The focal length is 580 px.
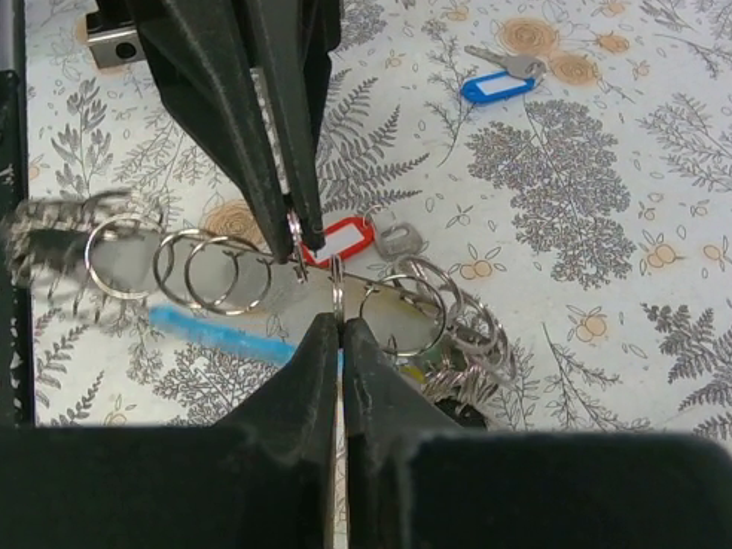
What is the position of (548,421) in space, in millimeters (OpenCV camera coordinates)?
(81, 66, 264)

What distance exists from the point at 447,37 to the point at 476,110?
0.228 ft

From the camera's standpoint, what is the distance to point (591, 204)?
321 mm

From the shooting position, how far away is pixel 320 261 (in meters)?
0.30

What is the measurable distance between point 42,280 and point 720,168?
0.38 meters

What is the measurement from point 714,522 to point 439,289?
26.3 centimetres

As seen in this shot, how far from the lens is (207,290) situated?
296 millimetres

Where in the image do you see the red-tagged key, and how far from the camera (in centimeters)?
(341,241), 30.8 centimeters

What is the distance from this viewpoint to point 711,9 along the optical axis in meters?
0.40

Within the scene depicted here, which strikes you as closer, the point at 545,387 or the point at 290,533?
the point at 290,533

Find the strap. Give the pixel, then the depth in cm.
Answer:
(216, 336), 28.5 cm

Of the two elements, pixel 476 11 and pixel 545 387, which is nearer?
pixel 545 387

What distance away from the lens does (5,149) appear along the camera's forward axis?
0.35m

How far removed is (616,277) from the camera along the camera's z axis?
0.30 metres

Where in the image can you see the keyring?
[219,270]

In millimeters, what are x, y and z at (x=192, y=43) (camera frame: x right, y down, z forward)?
(-37, -50, 122)

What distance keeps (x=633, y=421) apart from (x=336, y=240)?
0.539 ft

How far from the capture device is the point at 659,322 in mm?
286

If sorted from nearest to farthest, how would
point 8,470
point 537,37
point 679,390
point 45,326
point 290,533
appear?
point 8,470
point 290,533
point 679,390
point 45,326
point 537,37

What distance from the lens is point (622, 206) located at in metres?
0.32
